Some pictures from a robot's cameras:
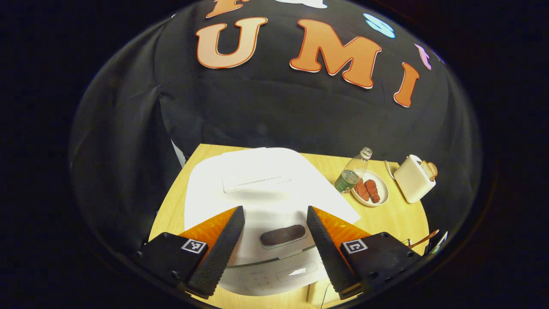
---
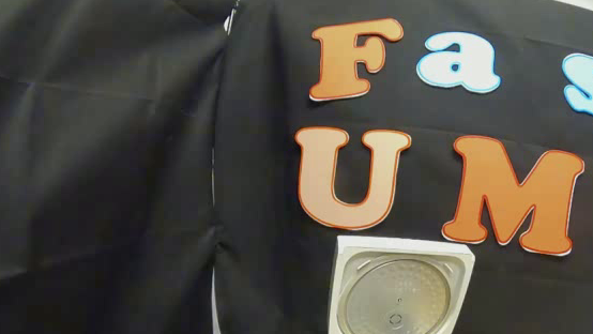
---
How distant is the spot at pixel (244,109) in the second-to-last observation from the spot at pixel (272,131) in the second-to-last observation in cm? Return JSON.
{"answer_cm": 17.8}

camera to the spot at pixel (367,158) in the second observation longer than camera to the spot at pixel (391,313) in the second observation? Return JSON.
{"answer": true}

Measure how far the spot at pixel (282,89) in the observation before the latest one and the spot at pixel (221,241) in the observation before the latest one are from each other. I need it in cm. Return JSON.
{"answer_cm": 55.4}

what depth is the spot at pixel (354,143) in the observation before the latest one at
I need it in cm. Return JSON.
{"answer_cm": 63.3}

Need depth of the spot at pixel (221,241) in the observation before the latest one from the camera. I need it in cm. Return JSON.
{"answer_cm": 8.1}

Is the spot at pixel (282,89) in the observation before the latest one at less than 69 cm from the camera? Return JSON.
{"answer": true}

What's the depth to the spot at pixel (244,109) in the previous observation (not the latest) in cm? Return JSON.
{"answer_cm": 56.2}

